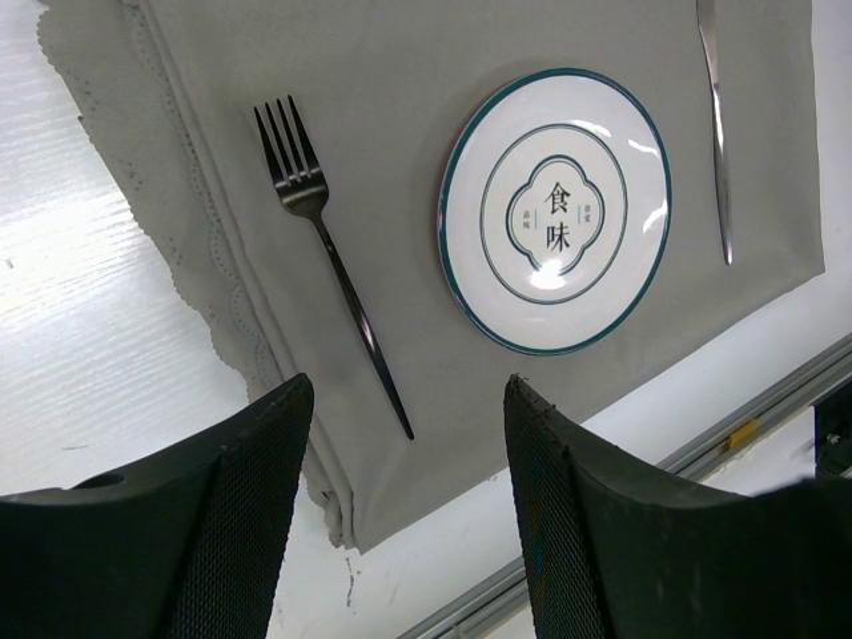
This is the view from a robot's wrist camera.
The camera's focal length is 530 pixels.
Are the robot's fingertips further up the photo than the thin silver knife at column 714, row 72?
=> no
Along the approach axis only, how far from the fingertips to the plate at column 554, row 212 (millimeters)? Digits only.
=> 196
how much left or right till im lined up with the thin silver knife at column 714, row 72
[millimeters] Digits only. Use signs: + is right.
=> 212
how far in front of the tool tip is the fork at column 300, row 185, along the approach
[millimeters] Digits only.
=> 151
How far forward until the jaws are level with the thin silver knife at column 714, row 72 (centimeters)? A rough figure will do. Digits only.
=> 30
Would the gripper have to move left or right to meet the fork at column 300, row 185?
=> left
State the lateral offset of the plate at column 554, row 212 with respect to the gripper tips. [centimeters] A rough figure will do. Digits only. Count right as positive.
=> 9
